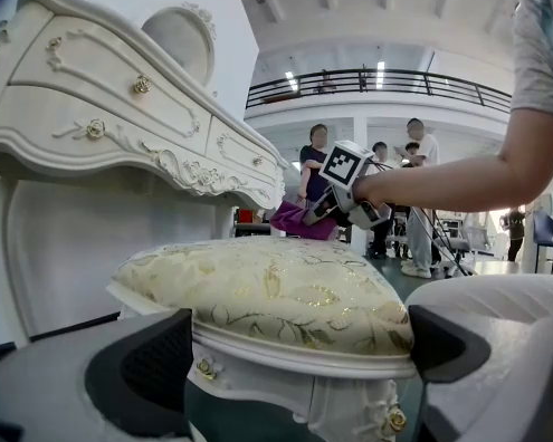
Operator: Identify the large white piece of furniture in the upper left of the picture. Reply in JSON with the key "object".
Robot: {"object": "dressing table with drawers"}
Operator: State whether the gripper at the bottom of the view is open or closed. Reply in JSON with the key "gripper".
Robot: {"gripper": "open"}
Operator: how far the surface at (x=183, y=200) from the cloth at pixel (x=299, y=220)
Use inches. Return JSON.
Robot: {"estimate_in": 26.9}
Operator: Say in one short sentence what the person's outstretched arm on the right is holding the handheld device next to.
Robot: The handheld device is next to a purple cloth.
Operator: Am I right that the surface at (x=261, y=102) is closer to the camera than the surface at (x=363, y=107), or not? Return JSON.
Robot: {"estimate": false}
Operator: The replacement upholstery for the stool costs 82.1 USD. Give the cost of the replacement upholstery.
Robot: 82.1 USD
